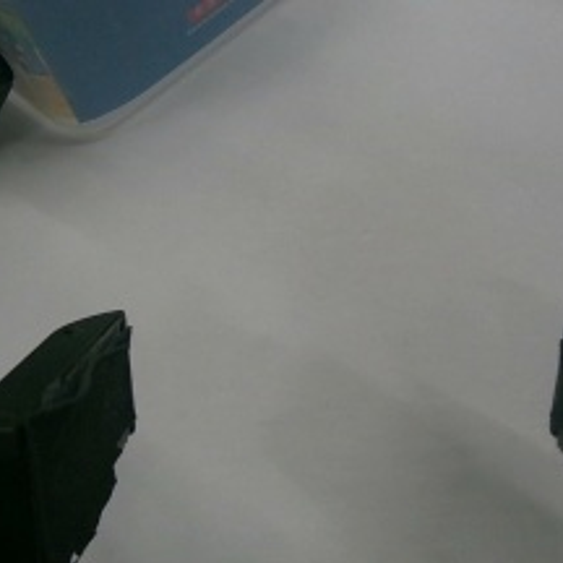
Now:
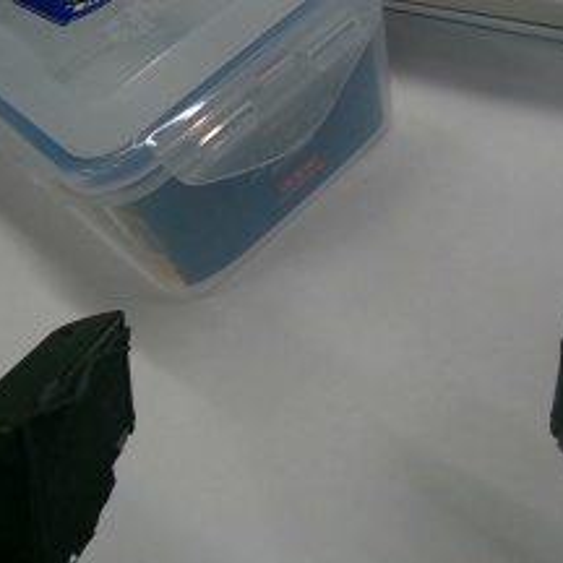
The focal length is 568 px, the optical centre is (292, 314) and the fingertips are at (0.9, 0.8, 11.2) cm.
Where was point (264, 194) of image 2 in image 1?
[171, 17]
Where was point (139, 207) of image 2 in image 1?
[20, 7]
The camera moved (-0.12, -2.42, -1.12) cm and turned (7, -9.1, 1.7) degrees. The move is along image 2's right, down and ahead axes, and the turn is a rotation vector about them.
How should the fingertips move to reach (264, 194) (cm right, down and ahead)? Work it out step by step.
In image 1: (171, 17)
Lens distortion: small
Without the rotation = (171, 17) rotated by (-7, 9.1, -1.7) degrees = (260, 108)
Shift in y = 108 − 194 = -86 px
Pixels from centre = 108 − 314 = -206 px
Depth = (focal length × move down − pixels from centre × move ahead) / shift = (568 × (-2.42) − (-206) × (-1.12)) / (-86) = (-1374.56 − 230.72) / (-86) = -1605.28 / (-86) = 18.7 cm
Right of the camera = (x − centre x) × depth / focal length = (264 − 292) × 18.7 / 568 = -0.9 cm
Down from the camera = (y − centre y) × depth / focal length = (194 − 314) × 18.7 / 568 = -4.0 cm
Offset = (right, down, depth) − fingertips = (-0.9, -4.0, 18.7) − (0.9, 0.8, 11.2) = (-1.8, -4.8, 7.5) cm
If I closed now, would that point be between the fingertips? no
